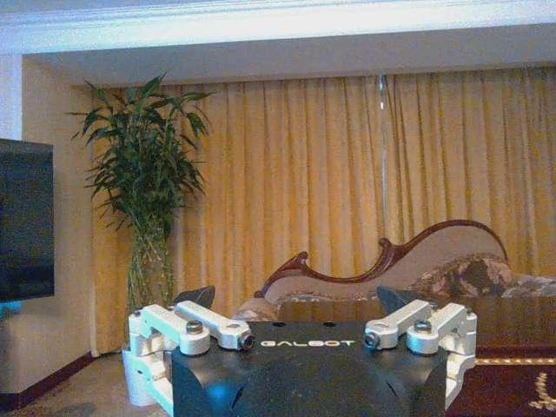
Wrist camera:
How far from the camera would you say the surface at column 482, row 42 is? No need to be exact. Tell me briefly.
The camera is 2.3 m from the surface at column 482, row 42.

From where this photo was taken, how far away is the surface at column 75, row 52? No need to be exact. Tell me briefly.
Maybe 2.3 m.

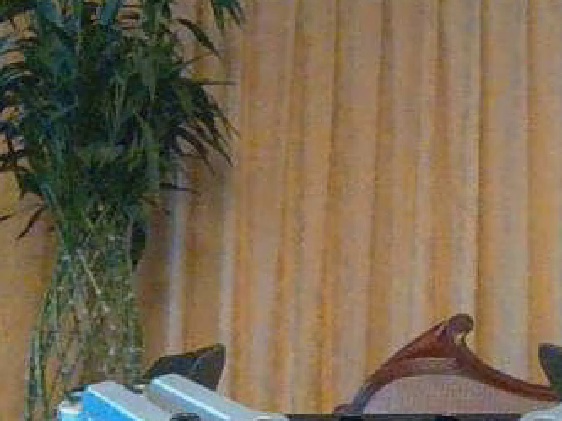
How far from the camera would you say the surface at column 458, row 31 is? No need to be exact. Tell me briefly.
The camera is 2.4 m from the surface at column 458, row 31.

From where this photo was taken, how far away is the surface at column 24, row 301? No need to be exact. Tell me briefly.
Maybe 2.7 m.

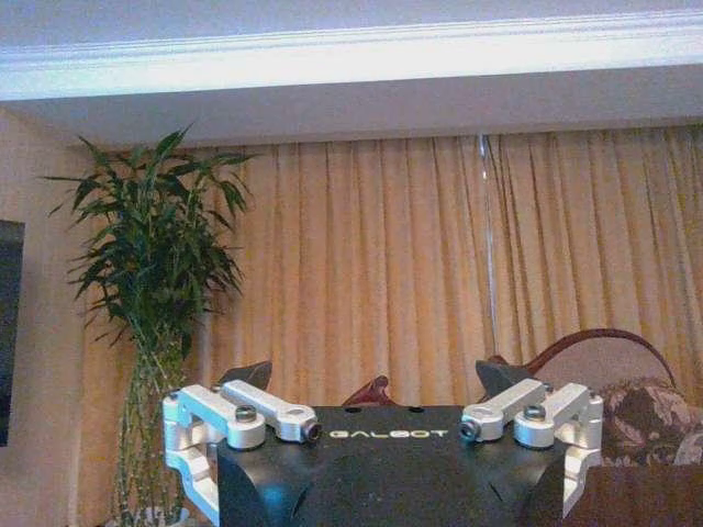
How far from the camera would you say the surface at column 477, row 57 is? No need to be exact. Tell me briefly.
The camera is 2.0 m from the surface at column 477, row 57.

From where this photo was taken, how far away is the surface at column 531, row 154? No need to be exact. Tell me briefly.
Maybe 2.8 m.

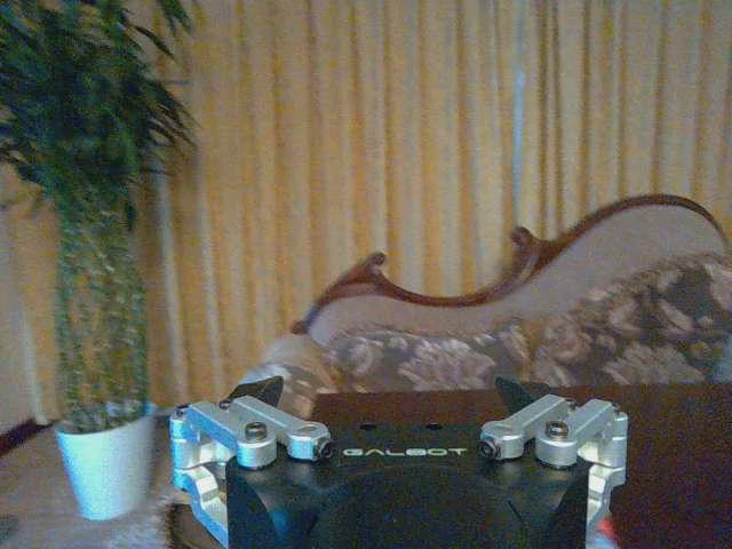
How far from the camera would you say the surface at column 229, row 49 is? No need to be exact. Tell me briefly.
The camera is 2.1 m from the surface at column 229, row 49.

From where this photo was taken, how far away is the surface at column 627, row 304? No need to be exact. Tell me briefly.
Maybe 1.5 m.

